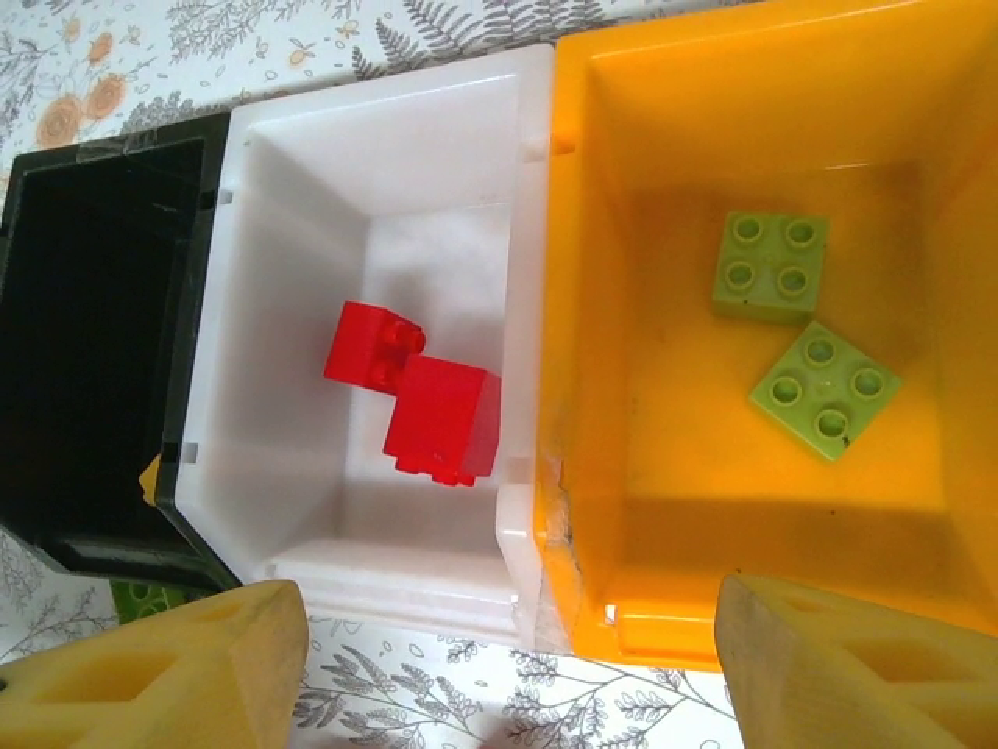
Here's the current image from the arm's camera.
Horizontally, the gripper falls on this side of the white bin located at (x=393, y=194) in the photo: right
Carrying the green brick located at (x=827, y=389) to the white bin located at (x=393, y=194) means a horizontal move to the left in the frame.
The horizontal direction the white bin located at (x=393, y=194) must move in the image to reach the orange-yellow bin located at (x=844, y=110) is right.
The vertical direction in the image that takes the gripper toward the white bin located at (x=393, y=194) is up.
Vertical direction in the photo, the orange-yellow bin located at (x=844, y=110) to the green brick located at (x=827, y=389): down.
